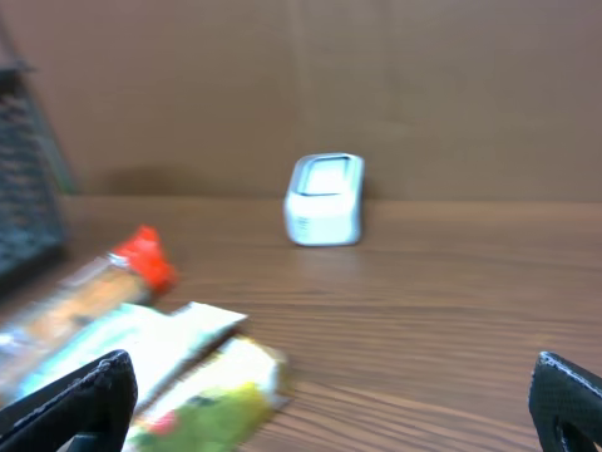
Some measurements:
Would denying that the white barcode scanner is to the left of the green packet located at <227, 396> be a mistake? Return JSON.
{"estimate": "no"}
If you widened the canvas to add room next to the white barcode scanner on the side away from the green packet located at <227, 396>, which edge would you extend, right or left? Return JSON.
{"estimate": "right"}
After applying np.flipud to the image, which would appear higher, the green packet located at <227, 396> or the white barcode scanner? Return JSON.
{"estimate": "the green packet"}
